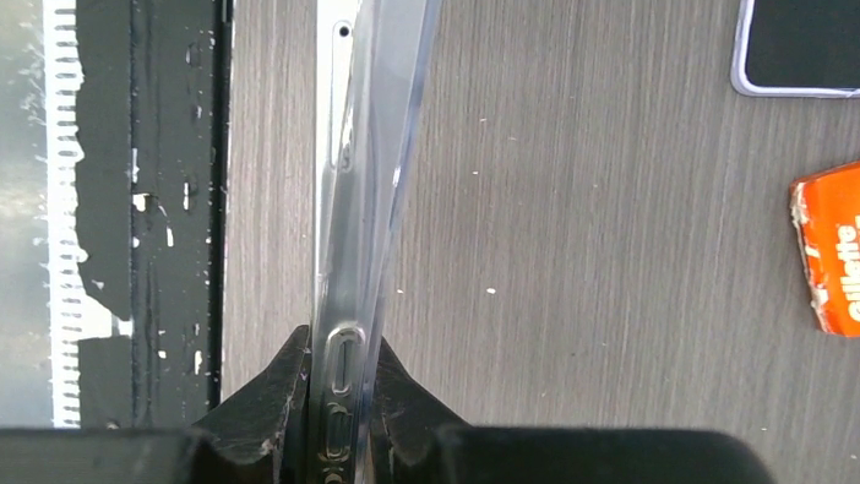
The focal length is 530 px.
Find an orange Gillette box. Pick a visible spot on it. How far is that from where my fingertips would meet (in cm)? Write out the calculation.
Where the fingertips would meet: pixel (340, 342), depth ≈ 14.9 cm
Orange Gillette box: pixel (829, 194), depth ≈ 31.2 cm
Forward = object depth − fingertip depth = 31.2 − 14.9 = 16.3 cm
Right of the fingertips ≈ 28.8 cm
Down from the fingertips ≈ -6.9 cm
Straight-line distance = √(forward² + right² + down²) = √(16.3² + 28.8² + (-6.9)²) = 33.8 cm
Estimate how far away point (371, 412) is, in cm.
8.9
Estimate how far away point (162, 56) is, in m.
0.371
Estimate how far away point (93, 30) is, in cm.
37.3
